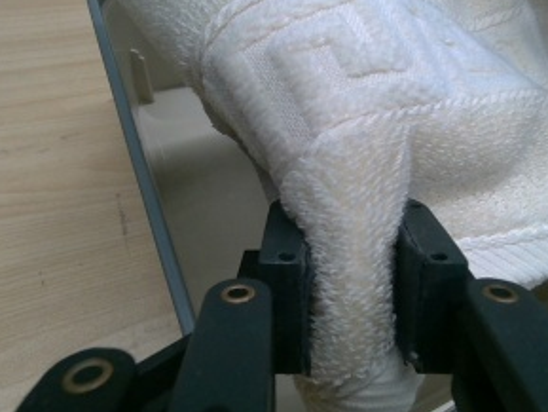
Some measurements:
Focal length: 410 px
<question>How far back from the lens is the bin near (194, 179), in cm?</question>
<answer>About 25.9cm</answer>
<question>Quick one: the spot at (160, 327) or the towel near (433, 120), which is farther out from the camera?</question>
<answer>The spot at (160, 327)</answer>
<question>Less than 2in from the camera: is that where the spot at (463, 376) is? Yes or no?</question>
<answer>No</answer>
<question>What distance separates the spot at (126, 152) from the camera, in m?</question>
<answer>About 0.268m</answer>
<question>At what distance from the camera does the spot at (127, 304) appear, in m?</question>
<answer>About 0.213m</answer>
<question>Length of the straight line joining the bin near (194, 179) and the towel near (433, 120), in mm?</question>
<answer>About 187mm</answer>
